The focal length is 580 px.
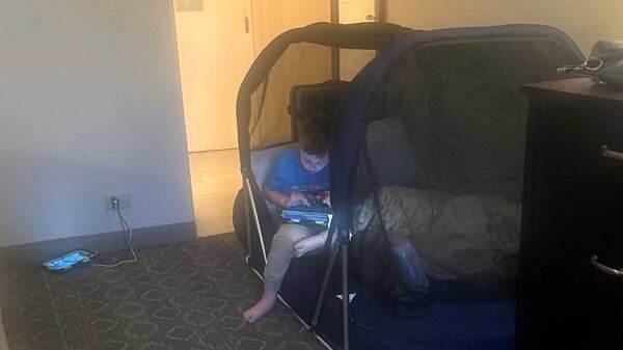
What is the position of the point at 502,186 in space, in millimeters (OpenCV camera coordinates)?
(589, 35, 1802)

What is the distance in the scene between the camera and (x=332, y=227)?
1800mm

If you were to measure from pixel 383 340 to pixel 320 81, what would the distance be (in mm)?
1186

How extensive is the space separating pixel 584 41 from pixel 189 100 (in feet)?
11.0

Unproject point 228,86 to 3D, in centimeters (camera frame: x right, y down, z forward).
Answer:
(-67, -72, 475)

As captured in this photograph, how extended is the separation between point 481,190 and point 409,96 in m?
0.37

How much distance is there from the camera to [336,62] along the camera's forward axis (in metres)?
2.56

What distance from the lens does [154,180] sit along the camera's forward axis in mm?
2961

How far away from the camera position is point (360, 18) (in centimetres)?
316

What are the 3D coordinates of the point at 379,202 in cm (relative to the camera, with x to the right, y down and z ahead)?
(20, 8, 172)

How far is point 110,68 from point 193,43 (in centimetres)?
189

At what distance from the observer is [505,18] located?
223cm

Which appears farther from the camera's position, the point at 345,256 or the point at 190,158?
the point at 190,158

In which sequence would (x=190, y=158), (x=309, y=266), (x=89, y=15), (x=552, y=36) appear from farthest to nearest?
(x=190, y=158) → (x=89, y=15) → (x=309, y=266) → (x=552, y=36)

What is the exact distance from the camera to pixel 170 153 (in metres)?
2.95

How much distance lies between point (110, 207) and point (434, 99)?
71.9 inches

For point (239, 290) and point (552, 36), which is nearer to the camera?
point (552, 36)

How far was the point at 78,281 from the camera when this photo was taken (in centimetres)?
263

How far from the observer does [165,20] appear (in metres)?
2.77

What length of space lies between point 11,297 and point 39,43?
1.13 m

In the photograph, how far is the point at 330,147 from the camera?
67.2 inches

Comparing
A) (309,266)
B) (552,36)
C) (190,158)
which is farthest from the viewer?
(190,158)

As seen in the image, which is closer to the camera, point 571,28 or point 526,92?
point 526,92
